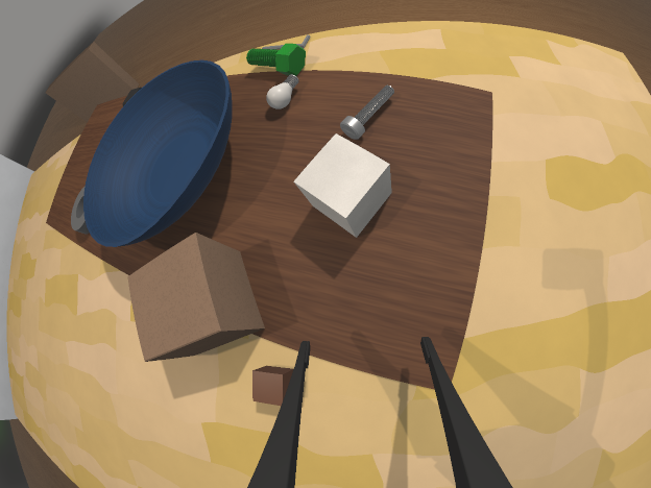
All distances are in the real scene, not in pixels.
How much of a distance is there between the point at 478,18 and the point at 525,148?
1.622m

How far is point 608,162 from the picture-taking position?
0.157 metres

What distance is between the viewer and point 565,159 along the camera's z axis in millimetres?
170

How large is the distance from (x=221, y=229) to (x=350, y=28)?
26.3 cm

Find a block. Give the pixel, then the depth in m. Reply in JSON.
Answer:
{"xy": [346, 184], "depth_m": 0.163}

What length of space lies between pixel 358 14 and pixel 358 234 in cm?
168.1

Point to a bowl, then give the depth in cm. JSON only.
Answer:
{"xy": [159, 154], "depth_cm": 27.2}

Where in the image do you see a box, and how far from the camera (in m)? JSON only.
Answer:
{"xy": [192, 299], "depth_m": 0.153}

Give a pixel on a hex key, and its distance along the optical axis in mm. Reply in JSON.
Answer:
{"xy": [303, 44], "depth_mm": 262}

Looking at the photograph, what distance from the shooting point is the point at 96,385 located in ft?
0.767

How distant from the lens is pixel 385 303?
182 millimetres

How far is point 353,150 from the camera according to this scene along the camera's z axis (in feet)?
0.550

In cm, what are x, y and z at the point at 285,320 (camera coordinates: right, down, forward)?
(-2.9, 5.4, 19.6)

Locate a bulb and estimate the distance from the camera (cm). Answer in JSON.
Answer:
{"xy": [282, 93], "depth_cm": 22.6}

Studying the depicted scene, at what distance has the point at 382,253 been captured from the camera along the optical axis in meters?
0.190

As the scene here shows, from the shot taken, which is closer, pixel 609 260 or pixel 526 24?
pixel 609 260

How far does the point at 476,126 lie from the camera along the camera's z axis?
7.69 inches

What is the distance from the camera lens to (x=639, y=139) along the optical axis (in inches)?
5.83

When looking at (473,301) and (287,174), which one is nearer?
(473,301)

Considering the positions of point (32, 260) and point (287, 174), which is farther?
point (32, 260)

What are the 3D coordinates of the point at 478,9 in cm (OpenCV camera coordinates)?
(85.8, -137.9, 107.7)

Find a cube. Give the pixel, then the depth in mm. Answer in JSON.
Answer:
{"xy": [270, 384], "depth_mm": 166}

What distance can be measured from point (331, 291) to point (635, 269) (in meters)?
0.261
